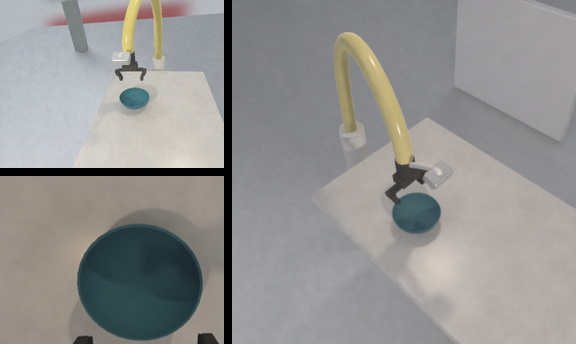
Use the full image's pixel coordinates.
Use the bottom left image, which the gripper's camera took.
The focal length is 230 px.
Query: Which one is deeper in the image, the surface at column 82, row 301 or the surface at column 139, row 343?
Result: The surface at column 139, row 343
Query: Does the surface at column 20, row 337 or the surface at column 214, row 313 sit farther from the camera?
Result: The surface at column 20, row 337
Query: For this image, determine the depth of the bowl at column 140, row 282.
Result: Approx. 11.0 in
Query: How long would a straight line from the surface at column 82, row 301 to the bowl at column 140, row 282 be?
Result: Approx. 2.9 in
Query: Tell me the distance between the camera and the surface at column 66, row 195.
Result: Approx. 10.8 in
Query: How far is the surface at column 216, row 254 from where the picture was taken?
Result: Approx. 10.1 in
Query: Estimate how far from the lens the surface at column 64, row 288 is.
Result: Approx. 12.0 in
